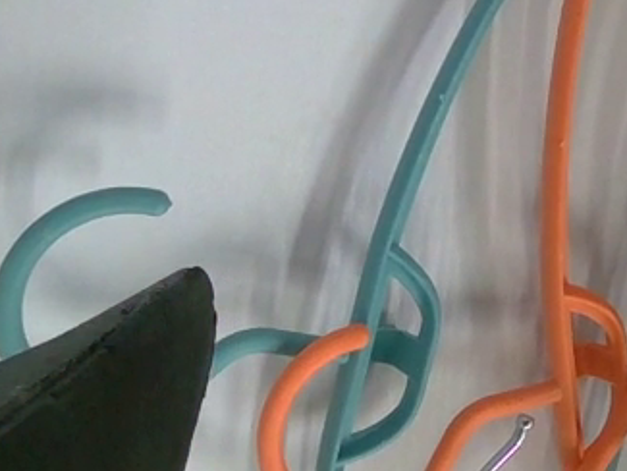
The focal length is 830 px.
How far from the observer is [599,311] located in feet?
0.781

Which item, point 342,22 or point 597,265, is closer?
point 342,22

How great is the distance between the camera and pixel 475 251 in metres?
0.251

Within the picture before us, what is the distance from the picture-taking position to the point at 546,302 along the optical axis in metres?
0.237

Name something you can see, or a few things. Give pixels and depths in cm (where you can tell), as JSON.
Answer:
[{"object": "orange hook", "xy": [274, 443], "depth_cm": 22.3}, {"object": "teal hanger", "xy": [402, 192]}]

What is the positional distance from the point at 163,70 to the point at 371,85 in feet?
0.185

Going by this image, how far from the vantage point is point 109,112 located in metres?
0.226

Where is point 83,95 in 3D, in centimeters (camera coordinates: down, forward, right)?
(-3.6, 22.4, -5.7)

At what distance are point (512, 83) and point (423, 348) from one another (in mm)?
83

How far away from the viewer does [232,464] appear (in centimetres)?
25.0

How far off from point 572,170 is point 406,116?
0.057 meters

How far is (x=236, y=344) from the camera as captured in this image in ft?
0.732

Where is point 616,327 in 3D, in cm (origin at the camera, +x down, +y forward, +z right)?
(2.8, 24.2, 9.2)

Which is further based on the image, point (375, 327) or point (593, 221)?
point (593, 221)

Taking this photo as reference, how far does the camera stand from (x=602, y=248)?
25.9 cm

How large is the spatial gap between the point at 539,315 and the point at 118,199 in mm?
132

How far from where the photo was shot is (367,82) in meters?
0.236

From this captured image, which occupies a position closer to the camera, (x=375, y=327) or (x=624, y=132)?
(x=375, y=327)
